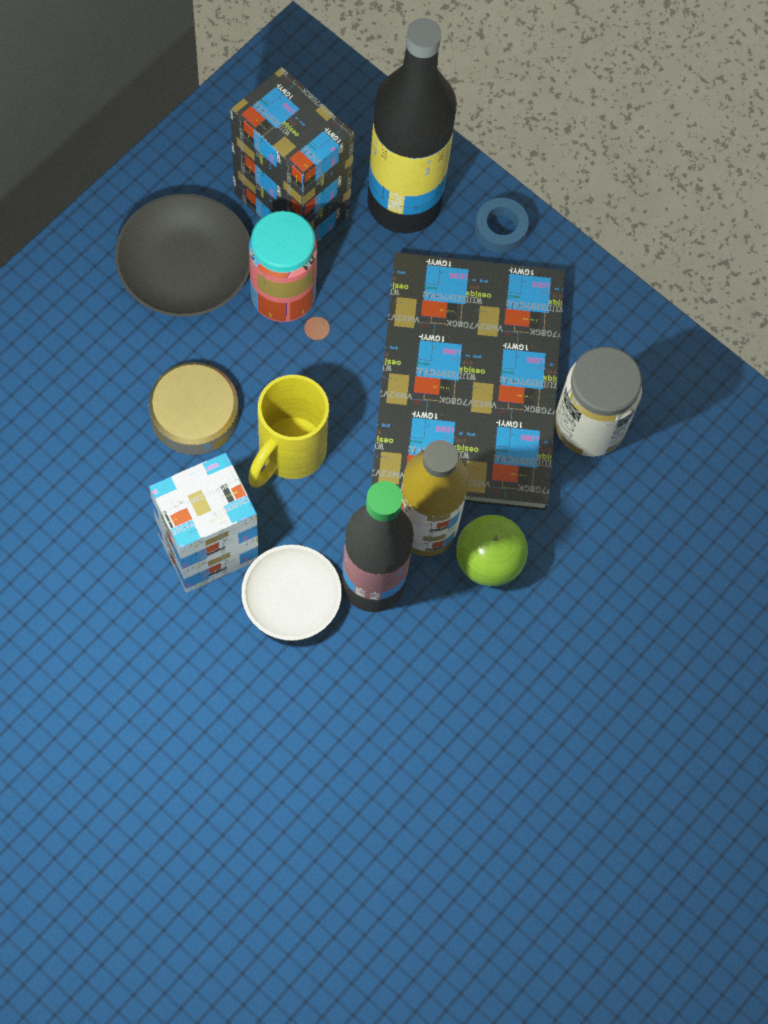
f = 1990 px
**what depth is the jar @ x=598, y=401 at
(Unit: metres)**
Roughly 1.83m.

**How far would I have to move to get from the jar @ x=598, y=401 to the box @ x=205, y=522 in a straight line? (Unit: metres)**
Roughly 0.38m.

**If you stretched a string from the bottle @ x=377, y=550 straight to point x=200, y=421, how long would it be? (Unit: metres)**
Roughly 0.27m.

**distance from camera to the box @ x=205, y=522? (Unit: metres)**
Roughly 1.75m.

**Relative to the camera, is point x=183, y=72 farther off than point x=470, y=332?**
Yep.

**How far is point x=470, y=332 away from point x=273, y=286? (Unit: metres)**
Roughly 0.20m.

